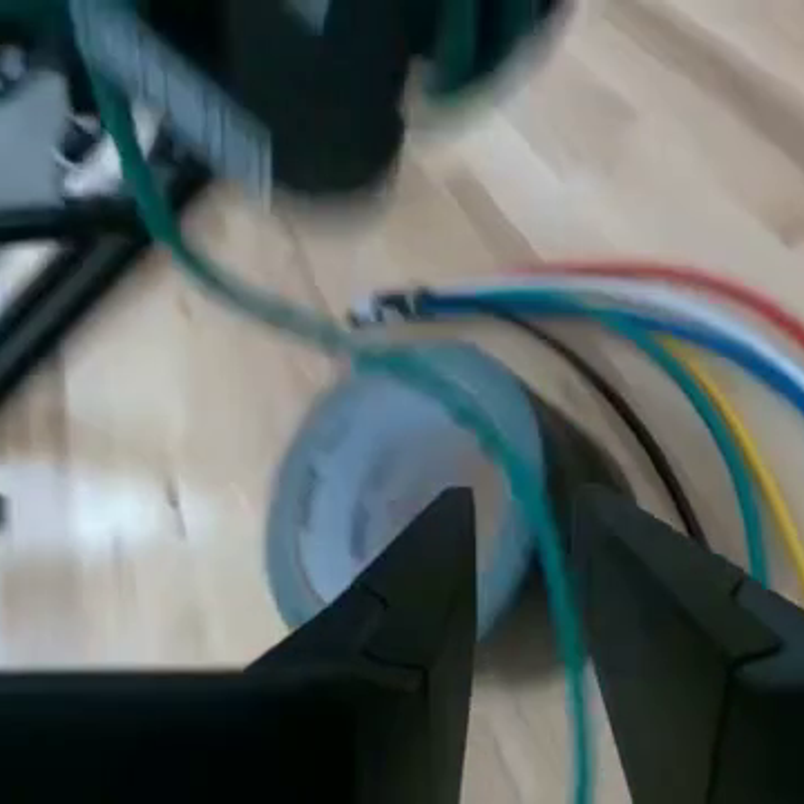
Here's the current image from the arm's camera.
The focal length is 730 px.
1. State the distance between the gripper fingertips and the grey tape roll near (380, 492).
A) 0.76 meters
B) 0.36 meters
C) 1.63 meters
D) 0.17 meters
D)
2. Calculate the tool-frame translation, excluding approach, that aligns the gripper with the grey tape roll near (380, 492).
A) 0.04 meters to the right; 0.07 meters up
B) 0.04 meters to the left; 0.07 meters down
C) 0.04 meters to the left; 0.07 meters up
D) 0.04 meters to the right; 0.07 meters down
B)
